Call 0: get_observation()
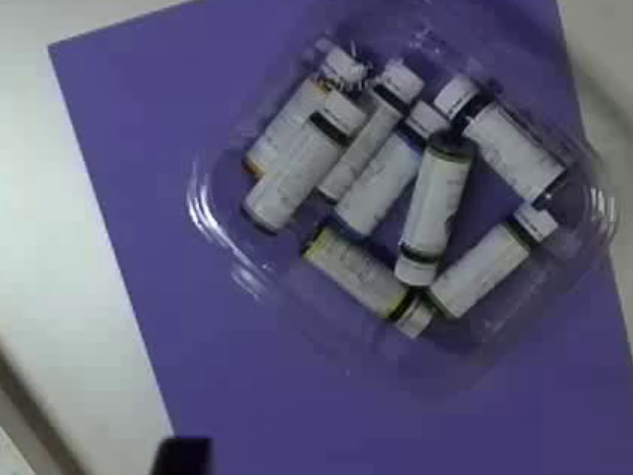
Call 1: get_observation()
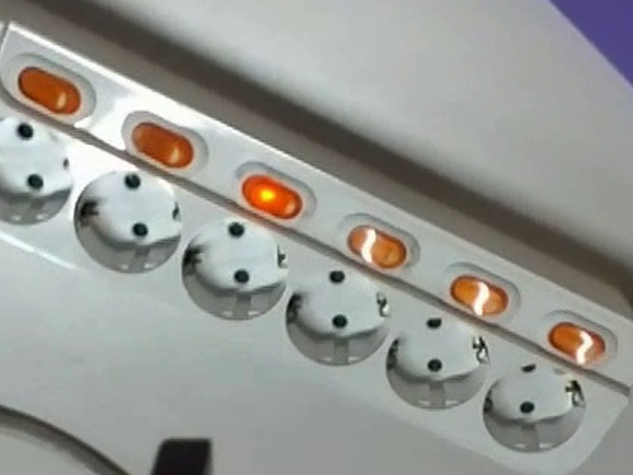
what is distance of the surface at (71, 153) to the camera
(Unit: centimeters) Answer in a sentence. The photo places the surface at (71, 153) at a depth of 39.0 centimetres.
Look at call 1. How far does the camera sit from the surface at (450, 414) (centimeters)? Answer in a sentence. The surface at (450, 414) lies at roughly 42.1 centimetres from the camera.
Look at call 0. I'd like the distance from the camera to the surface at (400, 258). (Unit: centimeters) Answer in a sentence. Seen from the camera, the surface at (400, 258) lies at a depth of 58.1 centimetres.
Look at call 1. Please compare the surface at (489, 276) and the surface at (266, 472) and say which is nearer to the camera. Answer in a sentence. Of the surface at (266, 472) and the surface at (489, 276), the one nearer the lens is the surface at (489, 276).
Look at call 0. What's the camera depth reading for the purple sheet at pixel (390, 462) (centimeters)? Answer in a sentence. The photo places the purple sheet at pixel (390, 462) at a depth of 62.4 centimetres.
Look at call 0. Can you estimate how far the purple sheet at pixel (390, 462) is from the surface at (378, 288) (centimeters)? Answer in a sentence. Measured point to point, the surface at (378, 288) and the purple sheet at pixel (390, 462) are 10.9 centimetres apart.
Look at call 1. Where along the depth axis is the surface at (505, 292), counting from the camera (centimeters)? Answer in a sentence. The depth at the surface at (505, 292) is 40.6 centimetres.
